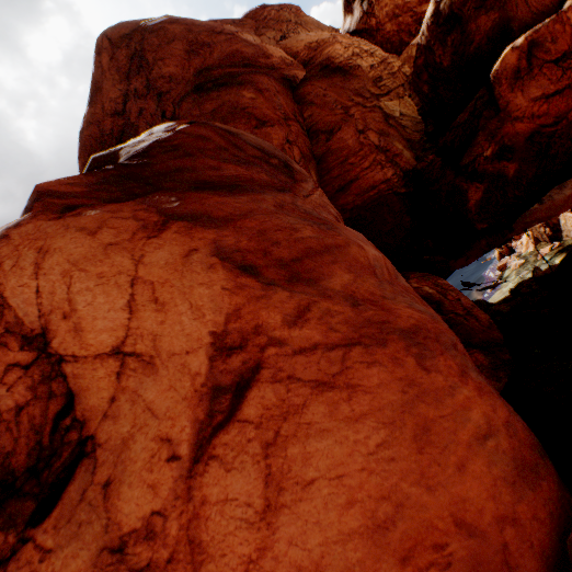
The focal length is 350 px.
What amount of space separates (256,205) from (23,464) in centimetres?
747

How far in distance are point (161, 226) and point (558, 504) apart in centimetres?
1045

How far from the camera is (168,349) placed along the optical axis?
7.20 meters

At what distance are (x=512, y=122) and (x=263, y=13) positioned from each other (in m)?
27.4

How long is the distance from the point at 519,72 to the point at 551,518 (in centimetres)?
1501

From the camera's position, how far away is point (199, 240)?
8153 mm

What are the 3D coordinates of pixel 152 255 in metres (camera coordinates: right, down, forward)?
(-2.97, -0.70, 7.94)

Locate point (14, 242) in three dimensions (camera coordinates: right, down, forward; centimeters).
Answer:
(-635, -105, 842)

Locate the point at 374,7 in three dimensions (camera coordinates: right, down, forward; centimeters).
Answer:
(761, -2407, 2864)

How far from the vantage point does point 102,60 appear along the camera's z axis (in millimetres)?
26598

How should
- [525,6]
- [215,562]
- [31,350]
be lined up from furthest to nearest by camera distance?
[525,6] > [31,350] > [215,562]

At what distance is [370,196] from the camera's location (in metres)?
20.2

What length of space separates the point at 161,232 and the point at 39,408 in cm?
423

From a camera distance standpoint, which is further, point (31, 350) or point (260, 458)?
point (31, 350)

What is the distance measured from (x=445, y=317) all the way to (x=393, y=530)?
451 inches

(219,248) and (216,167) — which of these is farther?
(216,167)

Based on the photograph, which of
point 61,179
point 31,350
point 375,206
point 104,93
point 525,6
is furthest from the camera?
point 104,93

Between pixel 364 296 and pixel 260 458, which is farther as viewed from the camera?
pixel 364 296

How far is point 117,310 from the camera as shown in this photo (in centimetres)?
744

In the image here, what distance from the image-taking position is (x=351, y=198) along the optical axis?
20.6 m

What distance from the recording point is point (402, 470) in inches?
246

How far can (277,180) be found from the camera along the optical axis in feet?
39.7

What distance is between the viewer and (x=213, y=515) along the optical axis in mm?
5693
